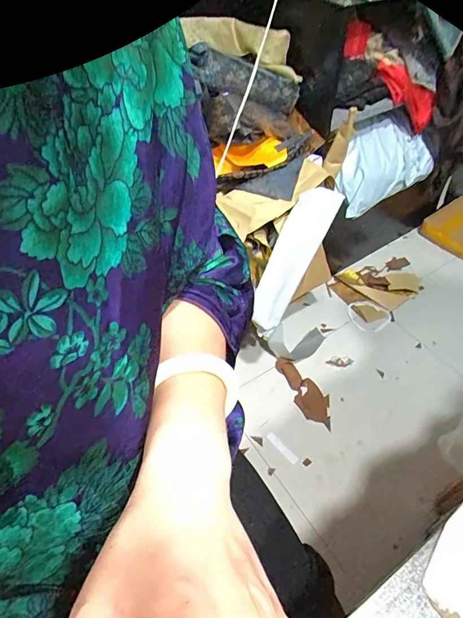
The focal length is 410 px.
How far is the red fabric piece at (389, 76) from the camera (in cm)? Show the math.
Endpoints: (347, 28), (430, 119)
Physical size ≈ 29.2 cm
Size in the image = √((430 − 347)² + (119 − 28)²) = 123 px
Depth = focal length × physical size / size in the image = 410 × 29.2 / 123 = 97.3 cm
